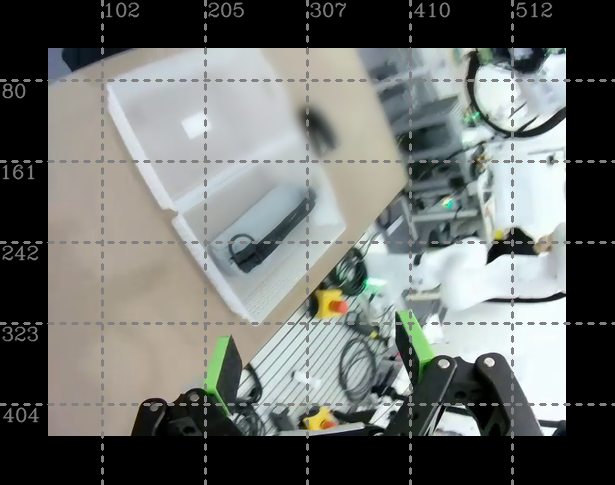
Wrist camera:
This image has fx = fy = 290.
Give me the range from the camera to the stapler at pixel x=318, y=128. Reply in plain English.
From the lens, the stapler at pixel x=318, y=128 is about 62.1 cm away.
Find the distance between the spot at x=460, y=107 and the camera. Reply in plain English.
From the lens, the spot at x=460, y=107 is about 212.5 cm away.
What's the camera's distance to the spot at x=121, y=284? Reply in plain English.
From where the picture was taken, the spot at x=121, y=284 is about 36.6 cm away.
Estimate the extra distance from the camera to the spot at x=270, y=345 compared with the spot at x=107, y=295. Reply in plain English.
From the camera, the spot at x=270, y=345 is more distant than the spot at x=107, y=295 by 36.4 cm.
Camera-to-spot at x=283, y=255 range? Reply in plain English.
From the look of it, the spot at x=283, y=255 is 58.1 cm from the camera.
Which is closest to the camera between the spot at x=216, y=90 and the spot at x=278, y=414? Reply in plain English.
Between the spot at x=278, y=414 and the spot at x=216, y=90, the nearer to the camera turns out to be the spot at x=216, y=90.
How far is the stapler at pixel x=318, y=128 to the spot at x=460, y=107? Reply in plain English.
The stapler at pixel x=318, y=128 and the spot at x=460, y=107 sit about 220.3 cm from each other.
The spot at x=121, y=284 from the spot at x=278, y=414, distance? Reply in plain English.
Straight-line distance, the spot at x=121, y=284 to the spot at x=278, y=414: 53.2 cm.
